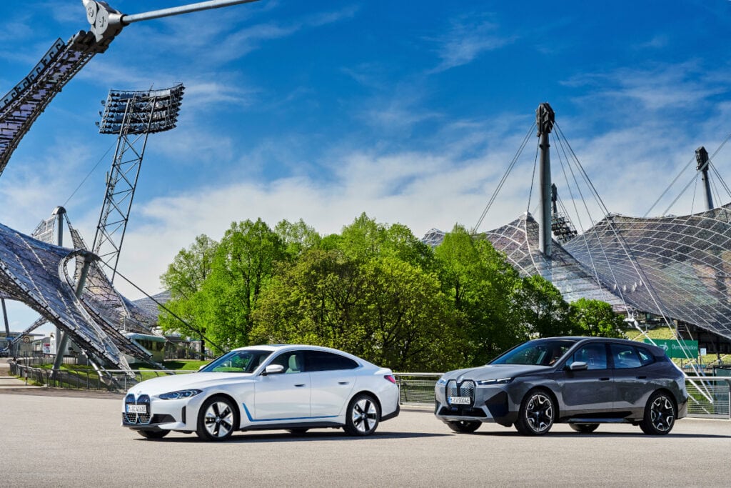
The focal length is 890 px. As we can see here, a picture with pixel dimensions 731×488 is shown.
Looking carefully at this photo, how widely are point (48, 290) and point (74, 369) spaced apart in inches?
496

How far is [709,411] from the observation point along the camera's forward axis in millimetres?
21438

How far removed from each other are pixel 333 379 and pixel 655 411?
20.3 ft

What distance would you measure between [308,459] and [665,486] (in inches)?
175

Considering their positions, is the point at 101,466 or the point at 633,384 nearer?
the point at 101,466

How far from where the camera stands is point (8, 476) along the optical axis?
9.18 m

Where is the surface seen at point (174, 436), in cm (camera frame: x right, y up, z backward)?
(-322, -325, -1491)

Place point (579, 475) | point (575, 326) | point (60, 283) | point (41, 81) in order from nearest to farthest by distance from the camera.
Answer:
point (579, 475)
point (41, 81)
point (60, 283)
point (575, 326)

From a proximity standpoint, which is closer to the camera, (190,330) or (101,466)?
(101,466)

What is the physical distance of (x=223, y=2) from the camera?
49.3ft

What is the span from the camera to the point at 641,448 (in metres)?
13.3

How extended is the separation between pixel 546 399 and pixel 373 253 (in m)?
41.7

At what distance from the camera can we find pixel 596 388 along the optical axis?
1598 cm

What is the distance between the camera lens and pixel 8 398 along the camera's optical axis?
29.1 m

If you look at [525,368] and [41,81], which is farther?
[41,81]

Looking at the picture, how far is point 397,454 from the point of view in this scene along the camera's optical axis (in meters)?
12.2

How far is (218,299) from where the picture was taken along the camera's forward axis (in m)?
58.6

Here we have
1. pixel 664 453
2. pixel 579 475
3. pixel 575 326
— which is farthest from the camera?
pixel 575 326

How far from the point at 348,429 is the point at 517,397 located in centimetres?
298

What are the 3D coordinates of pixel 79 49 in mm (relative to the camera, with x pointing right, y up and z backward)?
(-13185, 8954, -40812)

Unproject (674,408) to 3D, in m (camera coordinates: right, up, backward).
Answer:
(5.89, -3.12, -16.84)

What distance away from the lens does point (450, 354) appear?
154 ft

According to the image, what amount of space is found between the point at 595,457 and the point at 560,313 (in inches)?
2207
